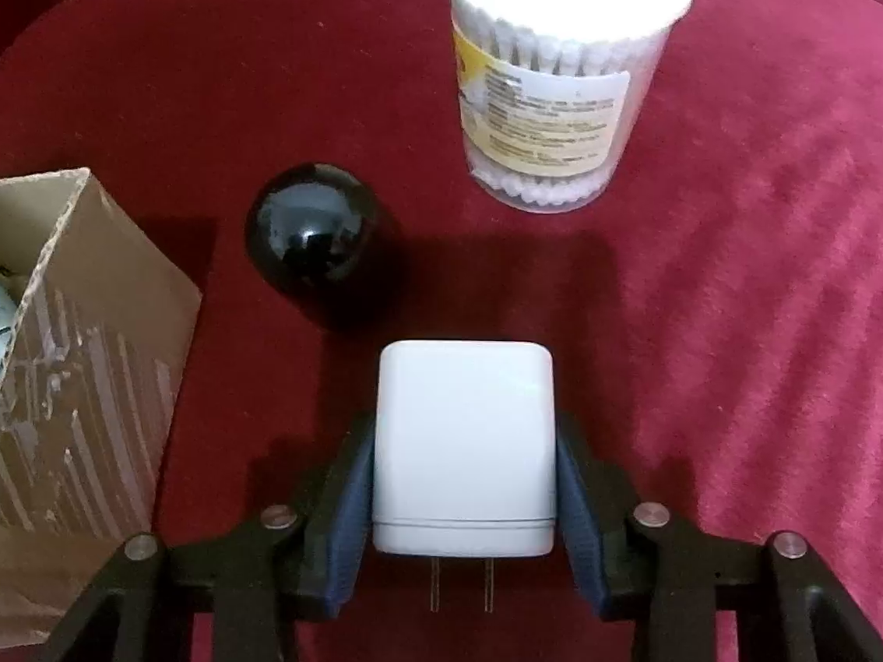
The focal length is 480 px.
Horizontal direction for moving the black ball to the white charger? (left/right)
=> right
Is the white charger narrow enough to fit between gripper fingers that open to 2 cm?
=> no
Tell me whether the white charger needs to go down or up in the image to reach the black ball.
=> up
